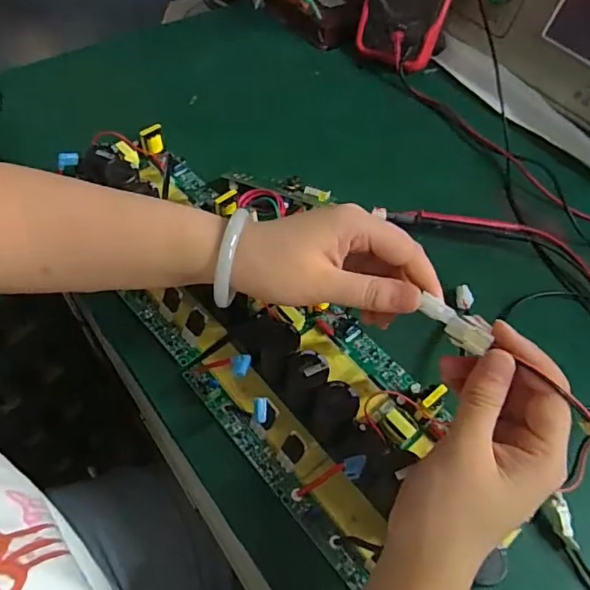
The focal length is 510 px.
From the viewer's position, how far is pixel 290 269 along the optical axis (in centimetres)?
29.4

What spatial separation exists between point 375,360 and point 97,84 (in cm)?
47.0

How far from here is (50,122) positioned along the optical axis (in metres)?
0.587

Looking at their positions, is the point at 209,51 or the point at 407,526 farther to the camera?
the point at 209,51

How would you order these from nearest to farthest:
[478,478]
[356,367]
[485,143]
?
[478,478]
[356,367]
[485,143]

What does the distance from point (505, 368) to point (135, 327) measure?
0.290 m

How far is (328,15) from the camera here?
2.220 feet

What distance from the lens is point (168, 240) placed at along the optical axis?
30.9 centimetres

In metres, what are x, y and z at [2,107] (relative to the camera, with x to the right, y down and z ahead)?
(-0.333, -0.214, 0.582)

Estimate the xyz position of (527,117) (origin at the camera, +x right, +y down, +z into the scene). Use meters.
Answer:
(0.272, -0.207, 0.598)

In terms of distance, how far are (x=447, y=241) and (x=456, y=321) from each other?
23.6 centimetres

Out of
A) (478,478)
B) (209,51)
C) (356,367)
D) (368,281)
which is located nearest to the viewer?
(478,478)

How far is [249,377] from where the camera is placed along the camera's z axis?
399 millimetres

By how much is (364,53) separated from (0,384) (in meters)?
0.625

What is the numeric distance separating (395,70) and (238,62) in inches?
7.82

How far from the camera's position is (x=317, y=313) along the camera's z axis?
0.435 m

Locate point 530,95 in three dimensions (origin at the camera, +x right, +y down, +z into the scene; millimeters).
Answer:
(275, -232, 597)

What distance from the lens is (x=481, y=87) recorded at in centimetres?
63.1

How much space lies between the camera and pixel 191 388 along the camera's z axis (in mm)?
399

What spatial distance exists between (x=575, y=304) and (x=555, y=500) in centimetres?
18.5

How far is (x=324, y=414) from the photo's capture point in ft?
1.128

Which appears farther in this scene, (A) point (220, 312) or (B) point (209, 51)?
(B) point (209, 51)

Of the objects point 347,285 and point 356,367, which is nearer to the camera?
point 347,285
